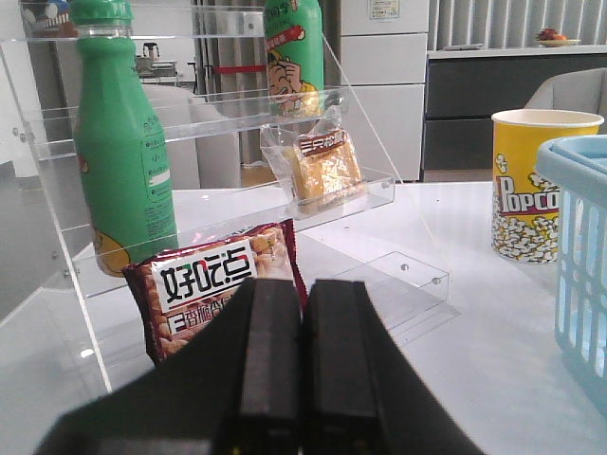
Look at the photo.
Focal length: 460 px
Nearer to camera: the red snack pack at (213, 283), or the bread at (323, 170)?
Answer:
red snack pack
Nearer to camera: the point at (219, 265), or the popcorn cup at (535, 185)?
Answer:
point at (219, 265)
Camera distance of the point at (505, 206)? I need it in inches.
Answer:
22.8
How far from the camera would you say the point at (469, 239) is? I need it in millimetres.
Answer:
665
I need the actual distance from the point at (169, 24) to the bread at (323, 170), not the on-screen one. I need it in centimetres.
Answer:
22.8
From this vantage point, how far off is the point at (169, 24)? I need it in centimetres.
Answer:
49.9
